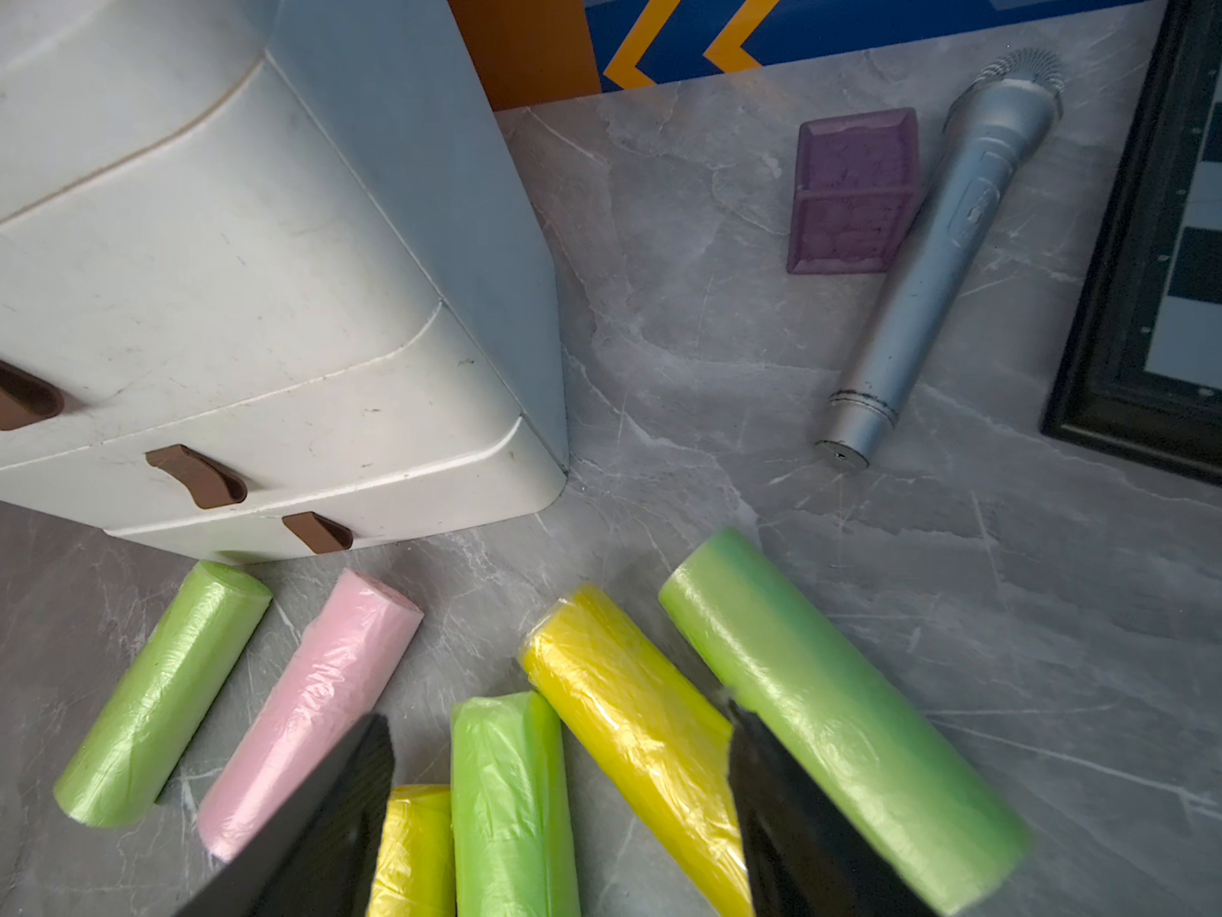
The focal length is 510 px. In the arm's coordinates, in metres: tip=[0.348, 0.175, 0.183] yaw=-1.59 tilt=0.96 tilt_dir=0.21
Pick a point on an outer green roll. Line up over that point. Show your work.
Outer green roll: at (512, 804)
Spot straight below the gripper: (657, 732)
Error right in the image: about -0.062 m
Error up in the image: about -0.025 m
Image right, in the arm's axes = (cos(yaw), sin(yaw)) = (cos(-1.59), sin(-1.59)) = (-0.019, -1.000)
Image up, in the arm's axes = (-sin(yaw), cos(yaw)) = (1.000, -0.019)
Move = error right * image right + error up * image up = -0.062 * (-0.019, -1.000) + (-0.025) * (1.000, -0.019) = (-0.024, 0.062) m
Target = tip + move = (0.348, 0.175) + (-0.024, 0.062) = (0.324, 0.237) m
Length of the move = sqrt((-0.024)^2 + 0.062^2) = 0.066 m
Lined up to begin with (within 0.02 m)? 0.066 >= 0.02, so no
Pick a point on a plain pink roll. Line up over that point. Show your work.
Plain pink roll: at (353, 641)
Spot straight below the gripper: (657, 732)
Error right in the image: about -0.151 m
Error up in the image: about 0.036 m
Image right, in the arm's axes = (cos(yaw), sin(yaw)) = (cos(-1.59), sin(-1.59)) = (-0.019, -1.000)
Image up, in the arm's axes = (-sin(yaw), cos(yaw)) = (1.000, -0.019)
Move = error right * image right + error up * image up = -0.151 * (-0.019, -1.000) + 0.036 * (1.000, -0.019) = (0.039, 0.150) m
Target = tip + move = (0.348, 0.175) + (0.039, 0.150) = (0.387, 0.325) m
Length of the move = sqrt(0.039^2 + 0.150^2) = 0.155 m
Lined up to begin with (within 0.02 m)? 0.155 >= 0.02, so no
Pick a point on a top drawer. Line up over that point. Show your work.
Top drawer: at (216, 275)
Spot straight below the gripper: (657, 732)
Error right in the image: about -0.086 m
Error up in the image: about 0.101 m
Image right, in the arm's axes = (cos(yaw), sin(yaw)) = (cos(-1.59), sin(-1.59)) = (-0.019, -1.000)
Image up, in the arm's axes = (-sin(yaw), cos(yaw)) = (1.000, -0.019)
Move = error right * image right + error up * image up = -0.086 * (-0.019, -1.000) + 0.101 * (1.000, -0.019) = (0.103, 0.084) m
Target = tip + move = (0.348, 0.175) + (0.103, 0.084) = (0.451, 0.259) m
Length of the move = sqrt(0.103^2 + 0.084^2) = 0.133 m
Lined up to begin with (within 0.02 m)? 0.133 >= 0.02, so no
